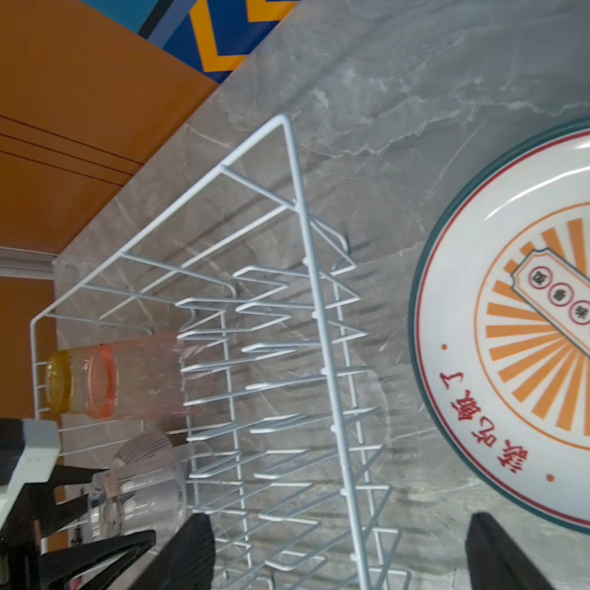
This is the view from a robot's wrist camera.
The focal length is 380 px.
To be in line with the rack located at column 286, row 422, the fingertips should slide 2.1 in to the left.
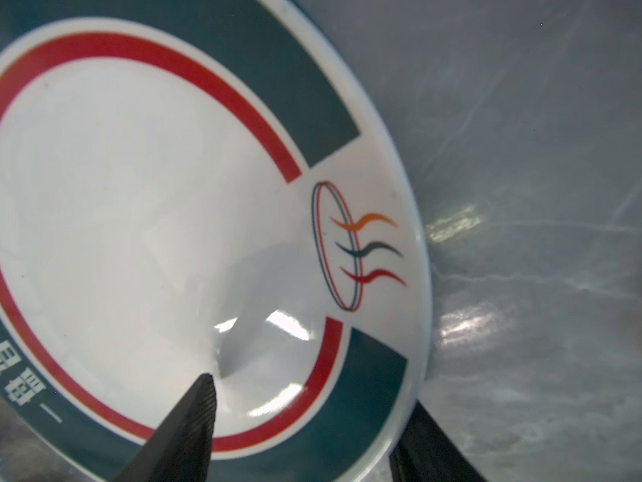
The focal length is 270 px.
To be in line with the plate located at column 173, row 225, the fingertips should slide 1.6 in to the left.
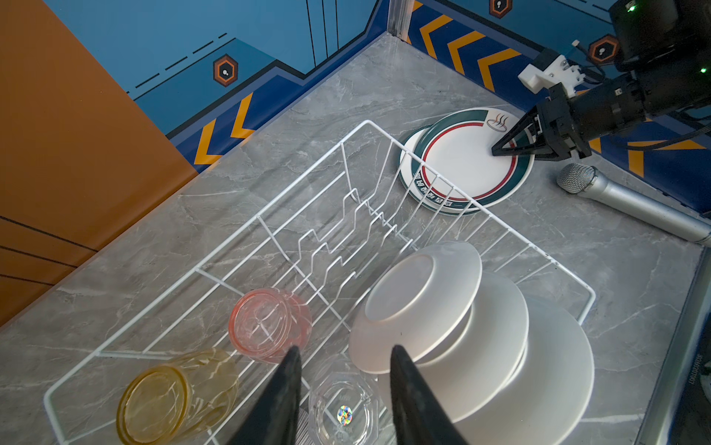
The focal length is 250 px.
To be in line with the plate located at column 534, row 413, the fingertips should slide 5.7 in to the right.
